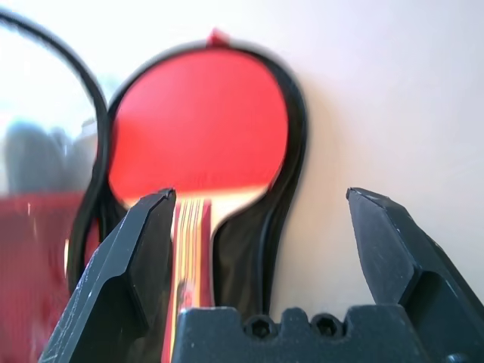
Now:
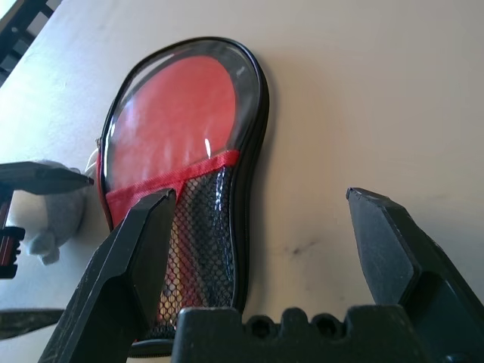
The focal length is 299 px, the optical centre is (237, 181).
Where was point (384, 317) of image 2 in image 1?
on the gripper
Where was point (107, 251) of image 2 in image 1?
on the gripper
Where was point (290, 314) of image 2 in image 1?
on the gripper
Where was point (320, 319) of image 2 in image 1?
on the gripper
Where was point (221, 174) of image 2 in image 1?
moved
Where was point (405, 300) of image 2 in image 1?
on the gripper
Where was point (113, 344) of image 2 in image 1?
on the gripper
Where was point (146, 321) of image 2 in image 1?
on the gripper
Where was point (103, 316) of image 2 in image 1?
on the gripper
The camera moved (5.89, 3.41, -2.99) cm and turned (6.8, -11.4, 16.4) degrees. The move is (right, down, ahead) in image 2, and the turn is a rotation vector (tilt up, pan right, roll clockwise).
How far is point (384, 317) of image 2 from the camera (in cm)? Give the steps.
In image 1: it moves with the camera, so can't triangulate
Depth by eye ~ 6.2 cm
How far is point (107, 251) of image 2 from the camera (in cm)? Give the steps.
In image 1: it moves with the camera, so can't triangulate
Depth by eye ~ 8.6 cm
